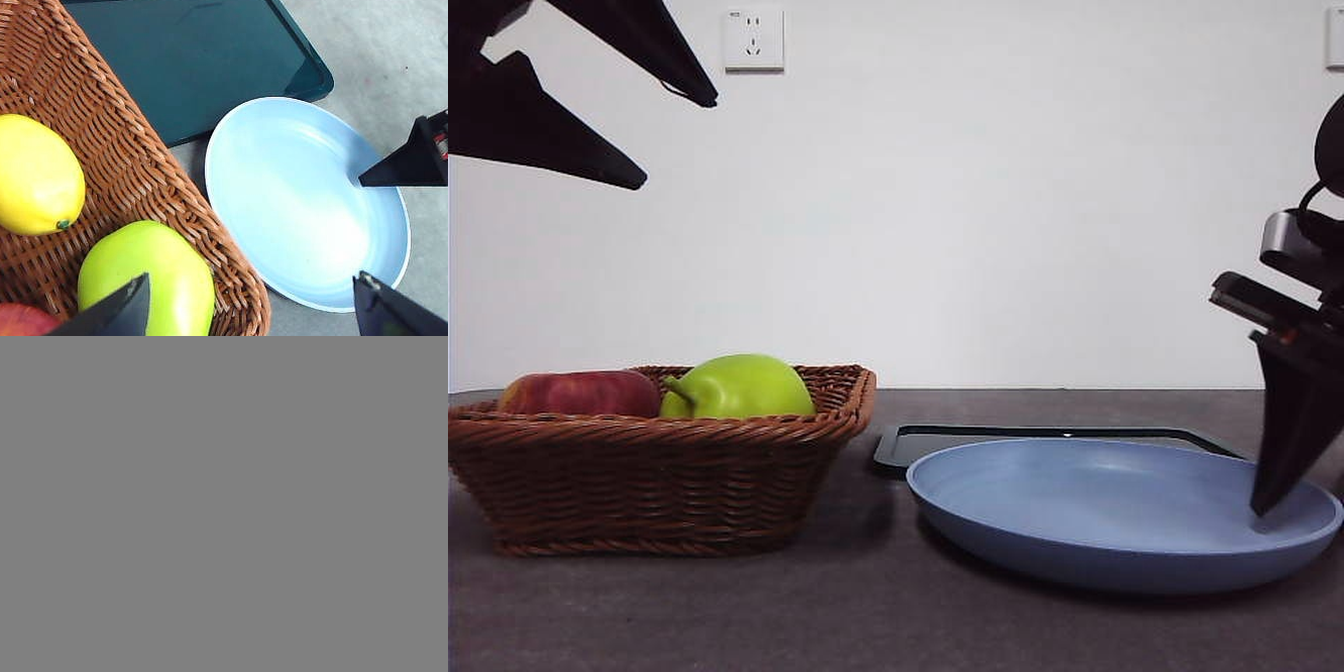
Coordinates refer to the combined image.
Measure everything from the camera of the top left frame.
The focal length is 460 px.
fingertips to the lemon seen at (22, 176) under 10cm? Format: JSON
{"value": false}
